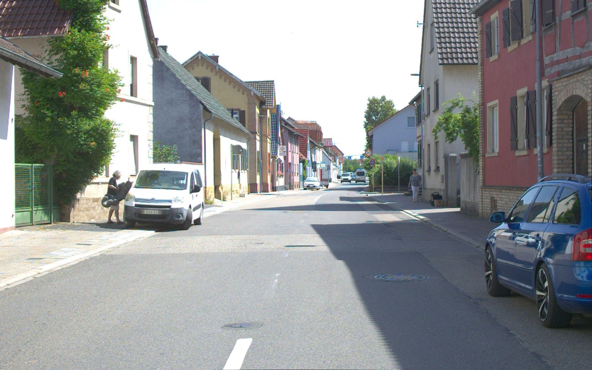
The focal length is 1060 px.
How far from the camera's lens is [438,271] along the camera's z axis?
15525mm

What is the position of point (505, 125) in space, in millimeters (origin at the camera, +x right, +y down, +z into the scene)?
(6268, -1633, 31303)

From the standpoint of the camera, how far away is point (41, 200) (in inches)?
1084

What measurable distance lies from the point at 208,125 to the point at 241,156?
1416 centimetres

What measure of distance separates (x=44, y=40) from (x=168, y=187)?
5792 millimetres

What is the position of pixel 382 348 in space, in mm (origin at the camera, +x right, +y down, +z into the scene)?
(749, 1404, 8941)

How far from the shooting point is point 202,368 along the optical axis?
8013 millimetres

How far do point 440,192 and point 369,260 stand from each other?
31787 mm

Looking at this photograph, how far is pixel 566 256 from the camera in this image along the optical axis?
9534mm

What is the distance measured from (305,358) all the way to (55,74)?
61.0 ft

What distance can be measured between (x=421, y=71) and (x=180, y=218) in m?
28.6

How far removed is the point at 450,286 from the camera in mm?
13716

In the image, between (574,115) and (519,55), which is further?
(519,55)

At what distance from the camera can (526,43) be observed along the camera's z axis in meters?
27.2

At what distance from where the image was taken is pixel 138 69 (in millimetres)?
35332

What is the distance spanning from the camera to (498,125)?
31.4 meters

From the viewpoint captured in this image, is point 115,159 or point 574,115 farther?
point 115,159

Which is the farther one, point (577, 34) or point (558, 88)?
point (558, 88)

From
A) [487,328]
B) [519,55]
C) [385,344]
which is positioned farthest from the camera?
[519,55]

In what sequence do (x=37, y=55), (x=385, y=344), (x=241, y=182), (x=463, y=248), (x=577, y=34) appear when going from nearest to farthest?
(x=385, y=344) → (x=463, y=248) → (x=577, y=34) → (x=37, y=55) → (x=241, y=182)

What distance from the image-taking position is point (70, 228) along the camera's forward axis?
85.1 feet

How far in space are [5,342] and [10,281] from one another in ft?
17.3

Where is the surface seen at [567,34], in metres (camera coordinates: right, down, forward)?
(6.07, -3.23, 23.43)
